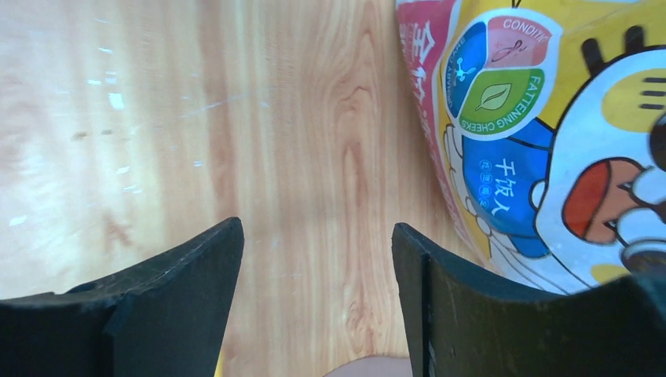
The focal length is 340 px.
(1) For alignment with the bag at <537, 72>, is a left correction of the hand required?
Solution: No
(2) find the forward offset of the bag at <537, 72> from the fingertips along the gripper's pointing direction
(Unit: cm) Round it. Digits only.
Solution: 3
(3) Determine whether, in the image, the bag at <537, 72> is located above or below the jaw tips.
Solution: Above
